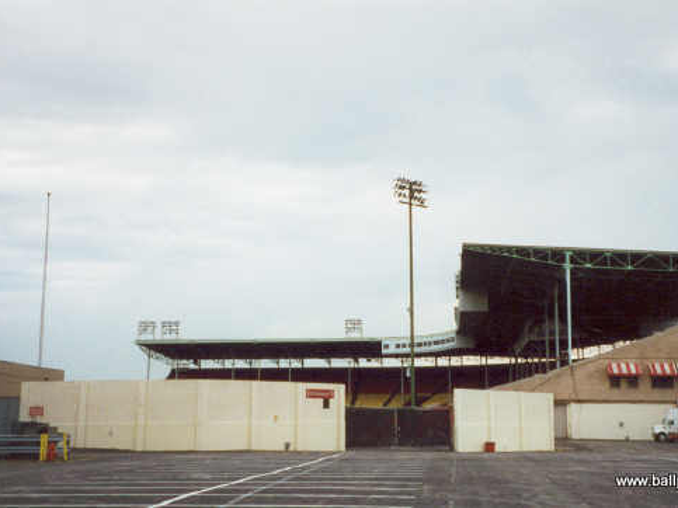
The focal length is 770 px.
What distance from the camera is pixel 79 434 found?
43036mm

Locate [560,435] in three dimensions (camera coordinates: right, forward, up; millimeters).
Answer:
(19082, 65735, -15642)

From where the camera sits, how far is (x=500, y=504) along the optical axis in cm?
2025

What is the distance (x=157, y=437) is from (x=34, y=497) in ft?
70.4

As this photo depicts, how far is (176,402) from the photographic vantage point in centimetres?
4269

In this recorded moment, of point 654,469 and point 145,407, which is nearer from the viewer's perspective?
point 654,469

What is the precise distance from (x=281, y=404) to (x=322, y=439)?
3.31 m

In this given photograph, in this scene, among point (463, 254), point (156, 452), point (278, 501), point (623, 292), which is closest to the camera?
point (278, 501)

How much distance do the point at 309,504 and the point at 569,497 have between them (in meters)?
7.61

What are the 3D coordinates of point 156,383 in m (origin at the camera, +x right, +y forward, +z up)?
(-10.04, 42.92, -7.16)

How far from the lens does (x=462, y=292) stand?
7642 centimetres

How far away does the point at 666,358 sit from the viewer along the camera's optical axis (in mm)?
65659

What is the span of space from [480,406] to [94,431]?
2215 cm

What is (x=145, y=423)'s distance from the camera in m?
42.5

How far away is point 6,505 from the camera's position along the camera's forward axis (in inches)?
771

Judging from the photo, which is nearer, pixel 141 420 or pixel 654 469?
pixel 654 469

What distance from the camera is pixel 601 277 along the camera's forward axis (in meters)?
70.6

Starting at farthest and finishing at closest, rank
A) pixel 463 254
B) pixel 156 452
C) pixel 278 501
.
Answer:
1. pixel 463 254
2. pixel 156 452
3. pixel 278 501

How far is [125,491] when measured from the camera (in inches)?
886

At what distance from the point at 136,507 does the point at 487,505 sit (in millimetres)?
8901

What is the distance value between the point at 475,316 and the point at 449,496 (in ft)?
192

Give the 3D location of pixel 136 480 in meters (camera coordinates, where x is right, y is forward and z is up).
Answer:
(-6.64, 25.63, -7.46)

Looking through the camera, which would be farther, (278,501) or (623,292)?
(623,292)
